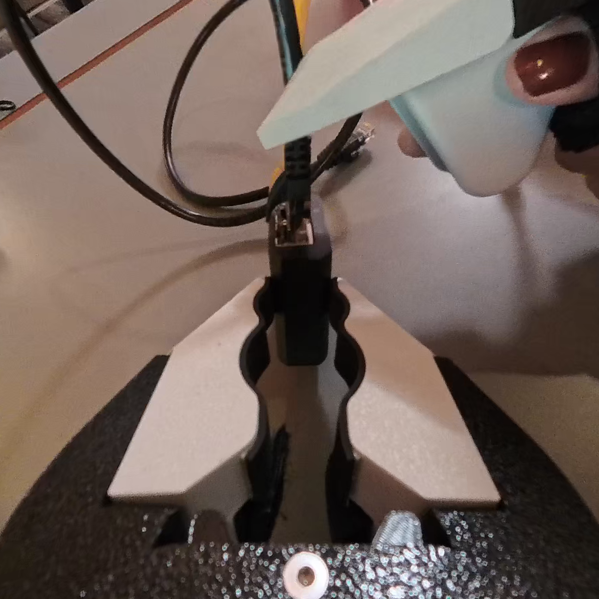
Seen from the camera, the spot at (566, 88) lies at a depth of 3.4 in.
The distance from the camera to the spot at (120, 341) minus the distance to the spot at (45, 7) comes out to -109.1 in.
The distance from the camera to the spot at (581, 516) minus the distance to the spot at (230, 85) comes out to -10.2 in.
